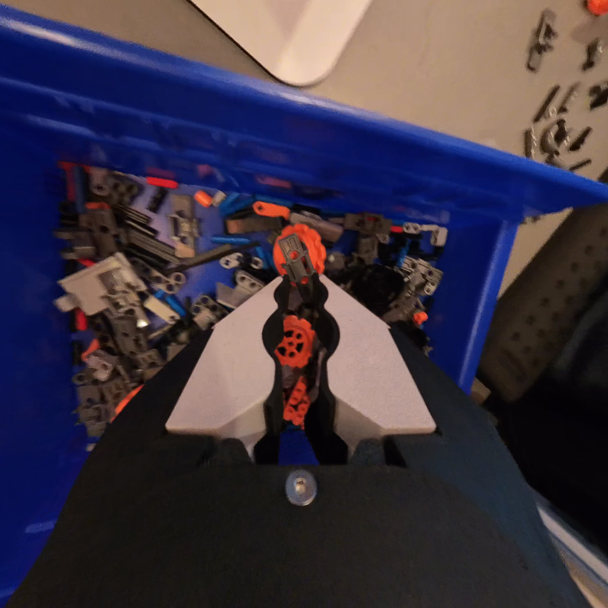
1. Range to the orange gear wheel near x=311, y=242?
16.5 cm
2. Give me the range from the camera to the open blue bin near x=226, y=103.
8.1 cm
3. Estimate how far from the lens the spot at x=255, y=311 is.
10.3 cm
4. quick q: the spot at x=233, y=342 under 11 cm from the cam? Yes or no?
yes
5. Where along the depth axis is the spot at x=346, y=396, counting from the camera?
7.0 cm
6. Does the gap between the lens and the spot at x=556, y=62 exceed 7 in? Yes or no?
yes
